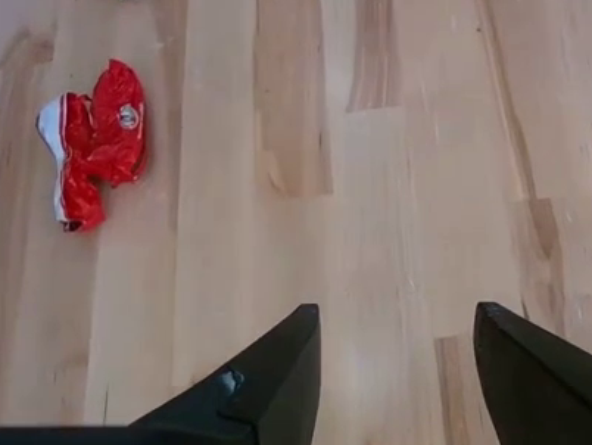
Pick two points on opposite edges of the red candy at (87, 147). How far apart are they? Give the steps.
True span ≈ 4.7 cm
Edge pixels: (53, 155), (143, 136)
Apparent span = √((143 - 53)² + (155 - 136)²) = 92 px
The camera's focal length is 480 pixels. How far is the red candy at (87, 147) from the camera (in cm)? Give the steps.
Distance from the camera = focal length · true span / apparent span = 480 · 4.7 / 92 = 24.5 cm
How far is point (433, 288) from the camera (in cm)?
23.4
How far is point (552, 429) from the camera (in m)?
0.07
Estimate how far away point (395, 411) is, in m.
0.22
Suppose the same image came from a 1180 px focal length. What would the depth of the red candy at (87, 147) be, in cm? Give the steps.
Distance from the camera = focal length · true span / apparent span = 1180 · 4.7 / 92 = 60.3 cm
